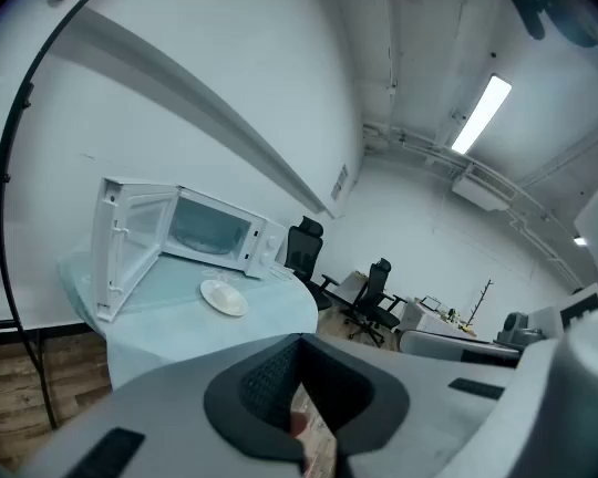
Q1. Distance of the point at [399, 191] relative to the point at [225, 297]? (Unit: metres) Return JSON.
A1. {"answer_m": 3.15}

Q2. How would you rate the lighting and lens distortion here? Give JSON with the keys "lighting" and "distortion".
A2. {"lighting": "cool indoor light from overhead", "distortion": "strong wide-angle curving"}

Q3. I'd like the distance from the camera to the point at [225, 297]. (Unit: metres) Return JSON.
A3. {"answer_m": 0.45}

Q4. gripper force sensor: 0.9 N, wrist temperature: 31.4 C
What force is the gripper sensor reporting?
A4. The gripper force sensor reports 0.9 N.

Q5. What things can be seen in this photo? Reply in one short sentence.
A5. There is an open microwave, a plate, a cloth-covered table, black office chairs, a ceiling light and part of a gripper.

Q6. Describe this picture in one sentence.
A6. A wide, tilted view from a gripper shows a white microwave with its door open on a table covered in pale blue cloth, with a white plate in front of it and office chairs in the background.

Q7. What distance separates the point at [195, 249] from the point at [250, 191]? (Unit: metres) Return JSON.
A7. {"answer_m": 0.83}

